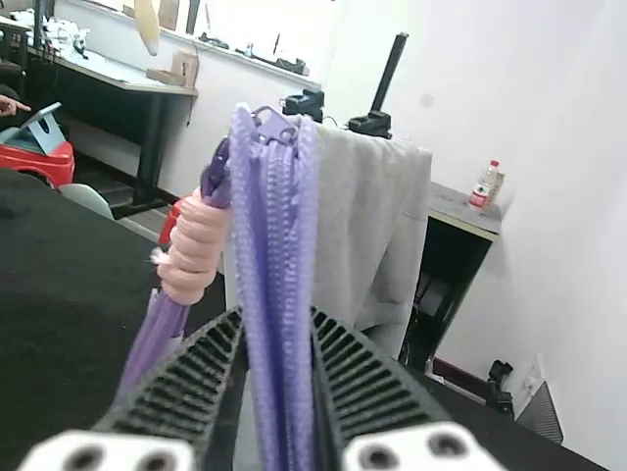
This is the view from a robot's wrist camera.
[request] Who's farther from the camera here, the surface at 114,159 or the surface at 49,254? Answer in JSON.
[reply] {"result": "surface at 114,159"}
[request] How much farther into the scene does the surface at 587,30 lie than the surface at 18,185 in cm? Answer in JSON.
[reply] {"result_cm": 69.2}
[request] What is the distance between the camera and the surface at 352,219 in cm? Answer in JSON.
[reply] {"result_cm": 65.7}
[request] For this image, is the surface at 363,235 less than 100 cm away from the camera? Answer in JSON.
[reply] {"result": true}
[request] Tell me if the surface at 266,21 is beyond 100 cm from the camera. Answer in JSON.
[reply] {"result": true}
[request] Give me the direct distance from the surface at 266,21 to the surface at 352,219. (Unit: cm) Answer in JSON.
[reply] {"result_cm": 174.4}
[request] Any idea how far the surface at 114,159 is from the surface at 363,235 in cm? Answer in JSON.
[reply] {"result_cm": 215.9}
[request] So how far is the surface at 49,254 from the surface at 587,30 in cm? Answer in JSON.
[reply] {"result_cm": 161.1}
